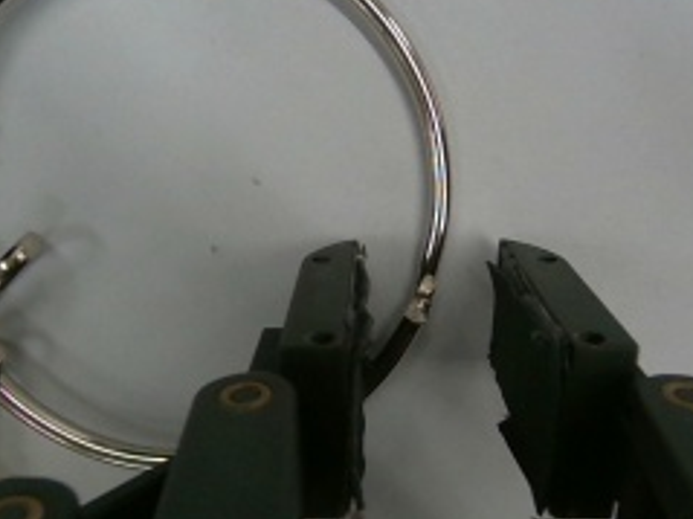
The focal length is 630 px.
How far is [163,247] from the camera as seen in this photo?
10.7 centimetres

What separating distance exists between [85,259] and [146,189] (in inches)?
0.62

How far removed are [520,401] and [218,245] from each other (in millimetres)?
55

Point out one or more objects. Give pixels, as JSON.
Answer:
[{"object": "large metal ring", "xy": [201, 187]}]

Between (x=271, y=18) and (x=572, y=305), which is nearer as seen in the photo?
(x=572, y=305)

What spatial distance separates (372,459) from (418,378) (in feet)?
0.057

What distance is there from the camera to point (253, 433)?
0.206 feet

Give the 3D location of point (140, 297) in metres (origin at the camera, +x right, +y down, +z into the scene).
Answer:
(-0.035, 0.006, 0.108)

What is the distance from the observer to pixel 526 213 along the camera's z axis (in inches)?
4.24

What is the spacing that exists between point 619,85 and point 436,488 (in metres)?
0.078

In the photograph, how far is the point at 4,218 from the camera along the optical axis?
4.15 inches

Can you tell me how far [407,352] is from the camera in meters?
0.111

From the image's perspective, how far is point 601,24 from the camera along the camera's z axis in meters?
0.103

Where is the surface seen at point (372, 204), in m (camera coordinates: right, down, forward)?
(0.005, -0.009, 0.107)

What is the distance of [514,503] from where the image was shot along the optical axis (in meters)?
0.116

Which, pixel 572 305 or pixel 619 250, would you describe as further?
pixel 619 250

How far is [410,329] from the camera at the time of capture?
0.104 meters
